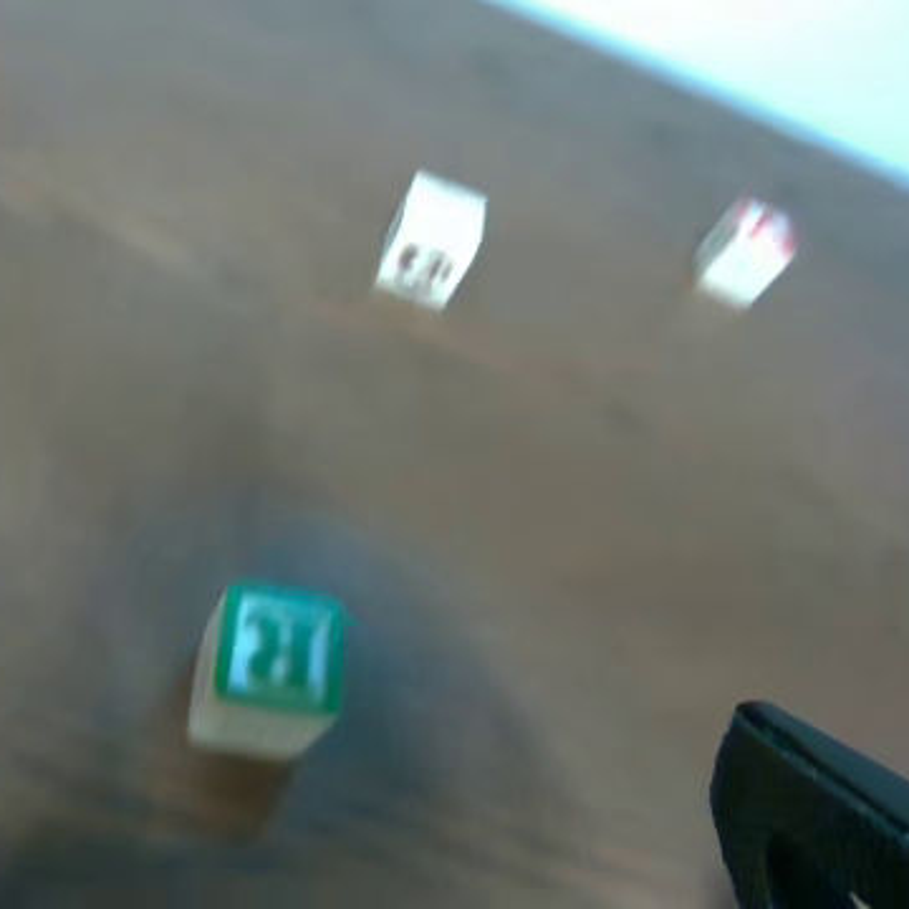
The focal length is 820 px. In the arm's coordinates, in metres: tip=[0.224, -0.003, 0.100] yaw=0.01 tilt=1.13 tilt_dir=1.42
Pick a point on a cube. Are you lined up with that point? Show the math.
Cube: pixel (438, 228)
Spot straight below the gripper: (162, 896)
Gap right in the image ≈ 0.068 m
Gap up in the image ≈ 0.222 m
Image right, in the arm's axes = (cos(yaw), sin(yaw)) = (cos(0.01), sin(0.01)) = (1.000, 0.010)
Image up, in the arm's axes = (-sin(yaw), cos(yaw)) = (-0.010, 1.000)
Move = gap right * image right + gap up * image up = 0.068 * (1.000, 0.010) + 0.222 * (-0.010, 1.000) = (0.066, 0.223) m
New position = tip + move = (0.224, -0.003) + (0.066, 0.223) = (0.290, 0.220) m
Length of the move = sqrt(0.066^2 + 0.223^2) = 0.233 m
Lined up (within 0.02 m)? 0.233 >= 0.02, so no
